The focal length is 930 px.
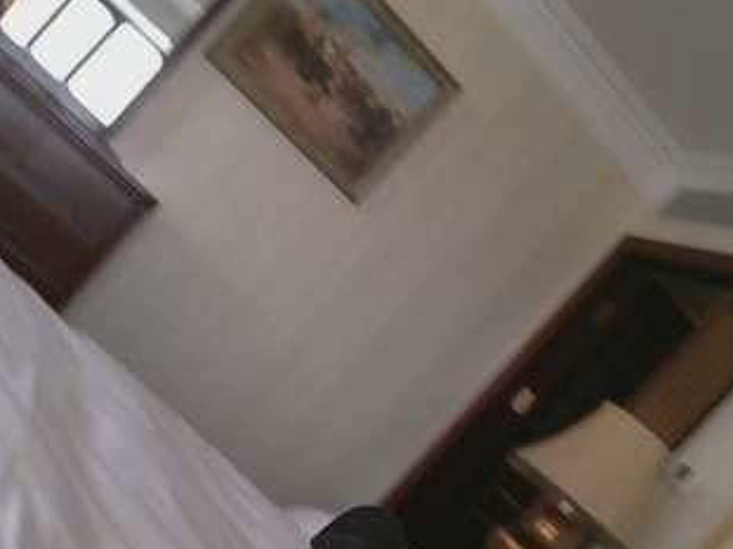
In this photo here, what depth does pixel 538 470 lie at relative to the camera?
263.6 centimetres

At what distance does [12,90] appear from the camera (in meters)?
2.826

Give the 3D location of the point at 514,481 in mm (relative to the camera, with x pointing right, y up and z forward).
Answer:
(609, -856, 3806)

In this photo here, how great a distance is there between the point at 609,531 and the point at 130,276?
6.330 feet

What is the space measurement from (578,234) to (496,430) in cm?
89.3

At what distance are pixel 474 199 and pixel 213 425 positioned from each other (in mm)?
1389

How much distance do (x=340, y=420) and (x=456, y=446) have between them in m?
0.494

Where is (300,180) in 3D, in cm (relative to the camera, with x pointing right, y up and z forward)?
(-25.6, 35.3, 361.5)

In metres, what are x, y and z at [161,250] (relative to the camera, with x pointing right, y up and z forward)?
(-0.771, 0.085, 3.484)

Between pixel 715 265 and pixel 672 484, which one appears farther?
pixel 715 265

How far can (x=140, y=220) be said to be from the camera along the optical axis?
3.001 metres

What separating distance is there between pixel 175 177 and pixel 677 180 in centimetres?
207.9

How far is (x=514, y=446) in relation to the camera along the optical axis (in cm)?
384.3

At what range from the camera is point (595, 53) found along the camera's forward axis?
3.849m

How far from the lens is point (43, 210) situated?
2.899 meters

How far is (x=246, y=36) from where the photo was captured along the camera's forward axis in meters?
3.465

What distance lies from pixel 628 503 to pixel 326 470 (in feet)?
5.035

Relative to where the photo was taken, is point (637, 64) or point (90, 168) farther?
point (637, 64)

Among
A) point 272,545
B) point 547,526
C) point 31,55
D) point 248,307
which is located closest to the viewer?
point 272,545

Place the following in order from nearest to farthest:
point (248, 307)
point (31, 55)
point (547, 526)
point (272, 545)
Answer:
point (272, 545), point (547, 526), point (31, 55), point (248, 307)

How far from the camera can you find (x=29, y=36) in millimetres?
3214

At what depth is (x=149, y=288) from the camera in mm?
3487

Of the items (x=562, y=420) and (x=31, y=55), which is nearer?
(x=31, y=55)
